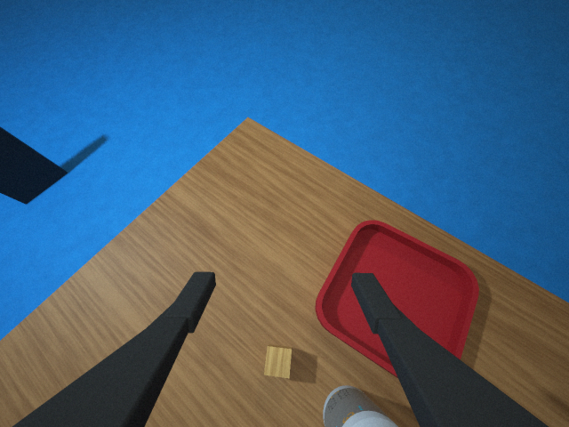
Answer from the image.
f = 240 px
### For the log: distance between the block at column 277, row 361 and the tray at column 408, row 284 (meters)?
0.233 meters

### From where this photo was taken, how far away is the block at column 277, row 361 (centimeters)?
31.9 centimeters

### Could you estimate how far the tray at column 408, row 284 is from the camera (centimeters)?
38.3 centimeters

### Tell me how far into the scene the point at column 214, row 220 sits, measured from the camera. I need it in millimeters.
447 millimeters

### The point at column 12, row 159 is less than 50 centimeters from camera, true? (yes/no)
No

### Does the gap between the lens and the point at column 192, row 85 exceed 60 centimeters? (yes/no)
Yes

